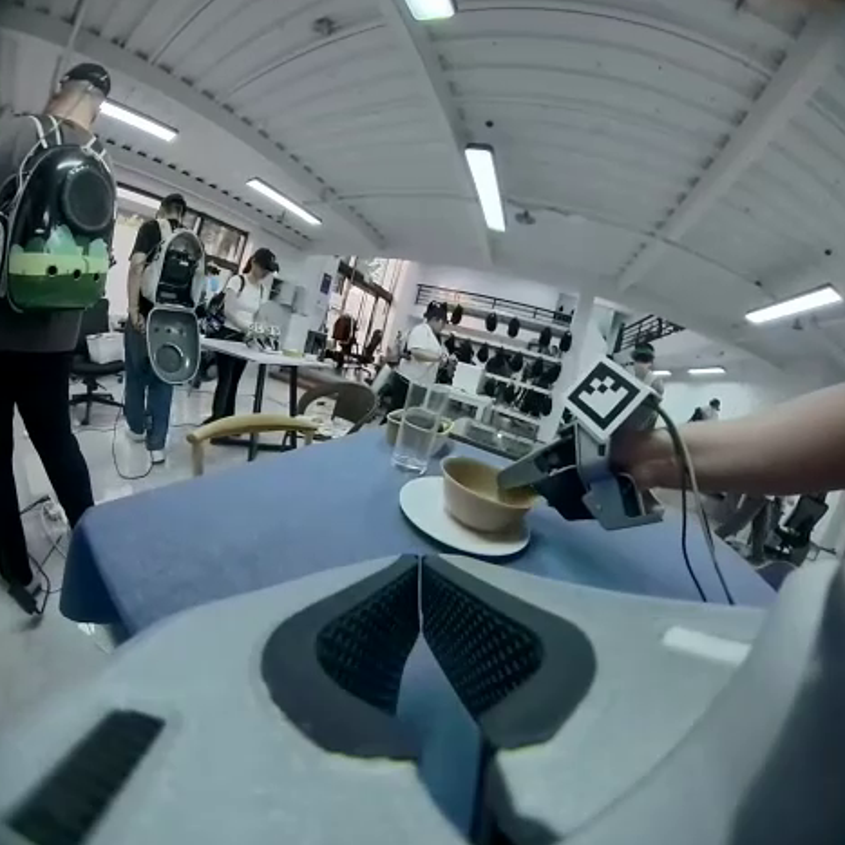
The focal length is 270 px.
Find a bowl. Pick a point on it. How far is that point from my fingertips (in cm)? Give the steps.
Where the fingertips would meet: pixel (438, 549), depth ~ 11.0 cm
Bowl: pixel (476, 502), depth ~ 26.7 cm
Ahead = object depth - fingertip depth = 26.7 - 11.0 = 15.7 cm
Right of the fingertips ~ 5.0 cm
Down from the fingertips ~ 2.6 cm
Distance = sqrt(ahead**2 + right**2 + down**2) = sqrt(15.7**2 + 5.0**2 + 2.6**2) = 16.7 cm
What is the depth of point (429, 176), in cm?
226.1
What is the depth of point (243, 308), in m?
1.745
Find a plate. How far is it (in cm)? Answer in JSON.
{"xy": [424, 502], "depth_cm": 31.0}
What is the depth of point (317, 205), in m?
3.099
